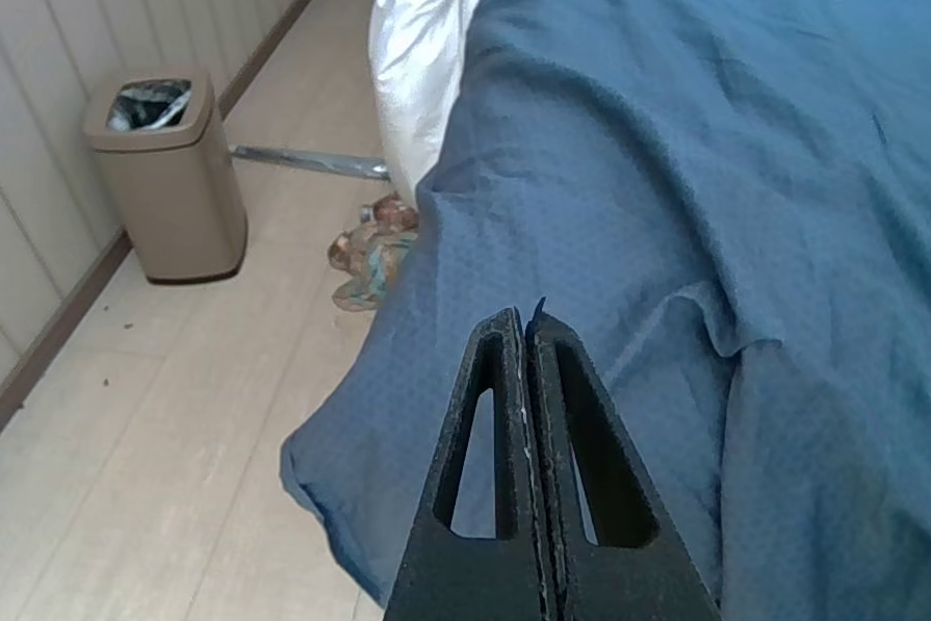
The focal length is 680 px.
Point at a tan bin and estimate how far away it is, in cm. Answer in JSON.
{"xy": [167, 174], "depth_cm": 99.9}
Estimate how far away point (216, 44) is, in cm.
139.7
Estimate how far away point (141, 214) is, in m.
1.044
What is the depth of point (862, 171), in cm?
40.0
